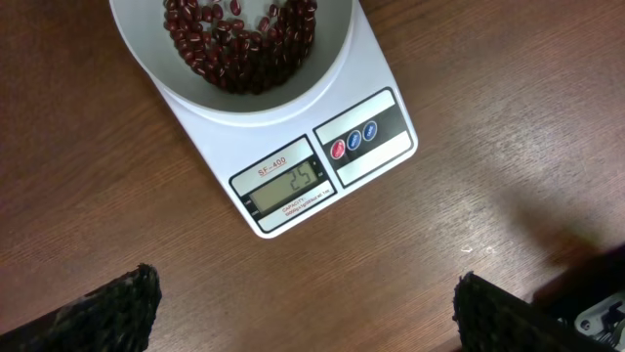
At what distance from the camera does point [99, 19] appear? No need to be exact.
223 millimeters

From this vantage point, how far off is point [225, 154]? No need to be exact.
231 millimeters

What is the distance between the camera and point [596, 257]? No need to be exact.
332 millimeters

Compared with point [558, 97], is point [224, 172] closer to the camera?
Yes

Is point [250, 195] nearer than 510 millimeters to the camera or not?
Yes

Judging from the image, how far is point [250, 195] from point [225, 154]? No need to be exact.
37 millimeters

